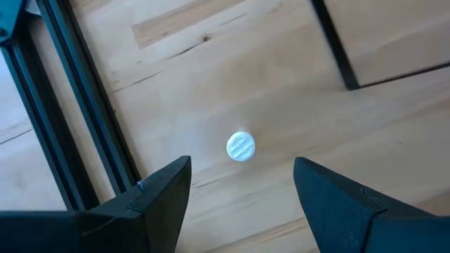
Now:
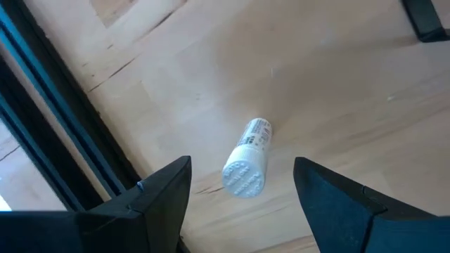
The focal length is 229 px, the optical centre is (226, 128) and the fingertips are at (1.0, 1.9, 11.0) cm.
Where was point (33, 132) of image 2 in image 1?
[53, 121]
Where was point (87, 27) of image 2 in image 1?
[125, 45]
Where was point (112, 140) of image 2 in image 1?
[122, 136]
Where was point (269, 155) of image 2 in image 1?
[251, 159]
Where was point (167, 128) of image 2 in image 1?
[170, 130]
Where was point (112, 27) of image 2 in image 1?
[145, 49]
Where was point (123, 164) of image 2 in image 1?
[128, 158]
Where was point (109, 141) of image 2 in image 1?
[119, 136]
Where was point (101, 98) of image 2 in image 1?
[120, 99]
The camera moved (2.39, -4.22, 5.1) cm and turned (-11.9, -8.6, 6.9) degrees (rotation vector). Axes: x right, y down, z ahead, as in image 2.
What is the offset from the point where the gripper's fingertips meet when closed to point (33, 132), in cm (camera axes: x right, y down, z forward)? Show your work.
In image 1: (53, 121)
Lens distortion: small
Corrected for the turn = (53, 121) rotated by (11.9, 8.6, -6.9) degrees = (97, 93)
Disparity in x = 97 - 33 = 64 px
Pixels from centre = 97 - 226 = -129 px
Depth = (focal length * move right - pixels from centre * move ahead) / disparity = (229 * 2.39 - (-129) * 5.1) / 64 = (547.31 - (-657.9)) / 64 = 1205.21 / 64 = 18.8 cm
Right of the camera ~ -16.1 cm
Down from the camera ~ 0.3 cm
From the fingertips = (right, down, depth) - fingertips = (-16.1, 0.3, 18.8) - (1.0, 1.9, 11.0) = (-17.1, -1.6, 7.8) cm
Would the fingertips close on that exact spot? no
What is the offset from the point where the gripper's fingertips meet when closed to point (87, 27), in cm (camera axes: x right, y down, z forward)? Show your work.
In image 1: (125, 45)
Lens distortion: small
Corrected for the turn = (125, 45) rotated by (11.9, 8.6, -6.9) degrees = (144, 5)
Disparity in x = 144 - 87 = 57 px
Pixels from centre = 144 - 226 = -82 px
Depth = (focal length * move right - pixels from centre * move ahead) / disparity = (229 * 2.39 - (-82) * 5.1) / 57 = (547.31 - (-418.2)) / 57 = 965.51 / 57 = 16.9 cm
Right of the camera ~ -10.4 cm
Down from the camera ~ -7.6 cm
From the fingertips = (right, down, depth) - fingertips = (-10.4, -7.6, 16.9) - (1.0, 1.9, 11.0) = (-11.4, -9.5, 5.9) cm
Would the fingertips close on that exact spot? no
